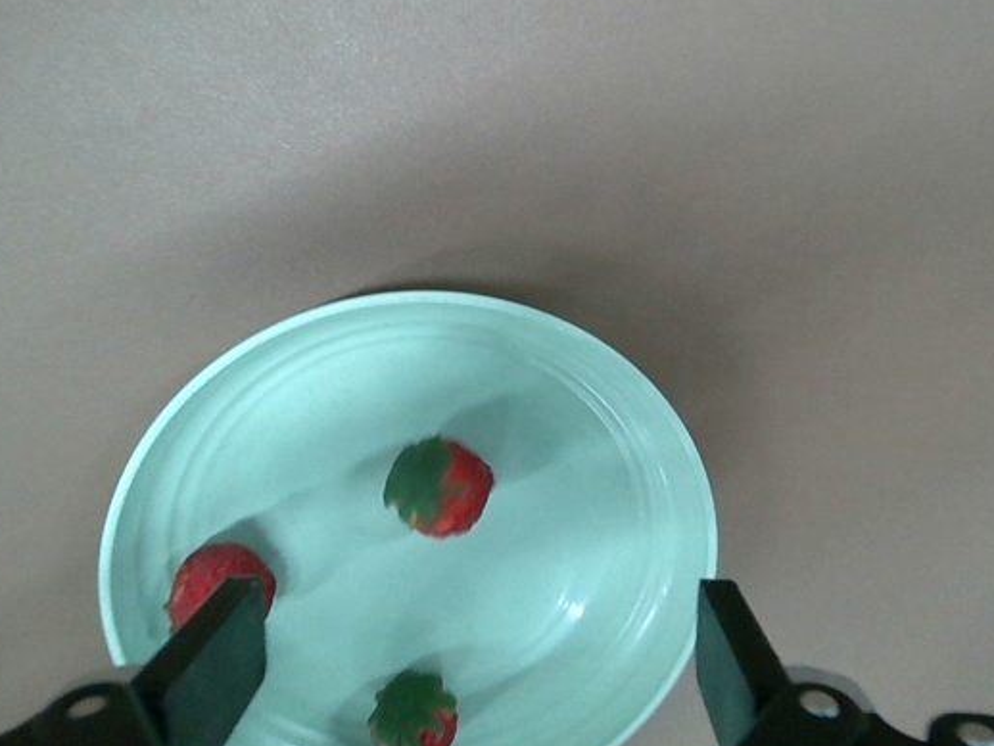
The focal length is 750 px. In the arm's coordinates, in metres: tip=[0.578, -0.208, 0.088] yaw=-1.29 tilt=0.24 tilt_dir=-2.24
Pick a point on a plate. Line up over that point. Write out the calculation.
Plate: at (572, 367)
Spot straight below the gripper: (461, 427)
Error right in the picture ≈ 0.036 m
Error up in the picture ≈ 0.022 m
Picture right, in the arm's axes = (cos(yaw), sin(yaw)) = (cos(-1.29), sin(-1.29)) = (0.277, -0.961)
Picture up, in the arm's axes = (-sin(yaw), cos(yaw)) = (0.961, 0.277)
Move = error right * picture right + error up * picture up = 0.036 * (0.277, -0.961) + 0.022 * (0.961, 0.277) = (0.031, -0.029) m
New position = tip + move = (0.578, -0.208) + (0.031, -0.029) = (0.609, -0.237) m
Length of the move = sqrt(0.031^2 + (-0.029)^2) = 0.042 m
Lined up before moving (within 0.02 m)? 0.042 >= 0.02, so no
